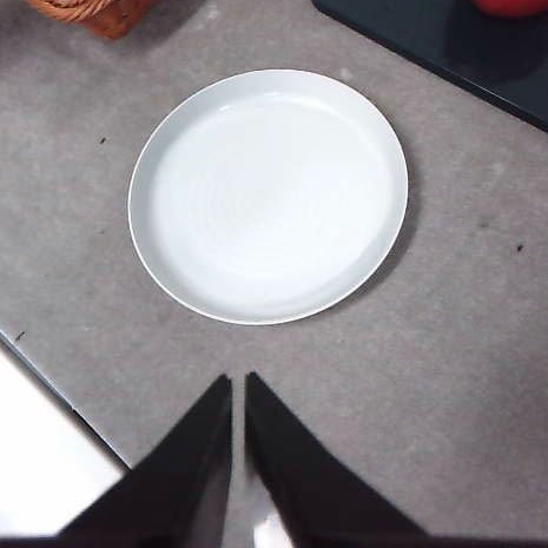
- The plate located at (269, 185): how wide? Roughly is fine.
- 18 centimetres, roughly.
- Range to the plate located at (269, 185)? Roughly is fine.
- I'd estimate 37 centimetres.
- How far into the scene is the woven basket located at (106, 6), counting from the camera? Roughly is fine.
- Estimated at 39 centimetres.
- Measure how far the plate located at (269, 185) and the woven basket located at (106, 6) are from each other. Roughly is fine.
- Around 18 centimetres.
